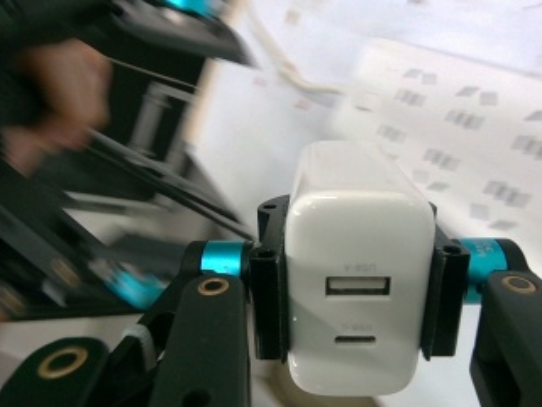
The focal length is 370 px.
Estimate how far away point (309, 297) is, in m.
0.080
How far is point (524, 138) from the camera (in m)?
0.177
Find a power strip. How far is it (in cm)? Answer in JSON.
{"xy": [530, 156], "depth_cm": 17.4}
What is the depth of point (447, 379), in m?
0.217
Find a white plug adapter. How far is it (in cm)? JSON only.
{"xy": [361, 216], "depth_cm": 7.4}
